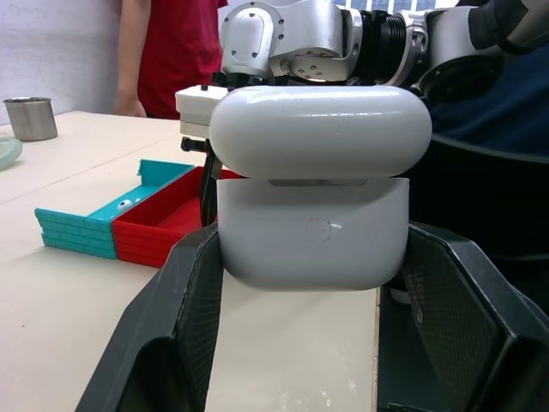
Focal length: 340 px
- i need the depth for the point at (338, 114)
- 7.1 cm.
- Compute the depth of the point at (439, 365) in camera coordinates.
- 7.3 cm.
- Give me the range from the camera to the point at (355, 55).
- 28.8 cm.
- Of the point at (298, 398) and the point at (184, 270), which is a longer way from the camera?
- The point at (298, 398).
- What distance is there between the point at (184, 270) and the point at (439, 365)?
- 6.0 cm.
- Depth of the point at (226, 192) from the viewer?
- 8.8 cm.
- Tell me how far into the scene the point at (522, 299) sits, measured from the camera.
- 6.1 cm.
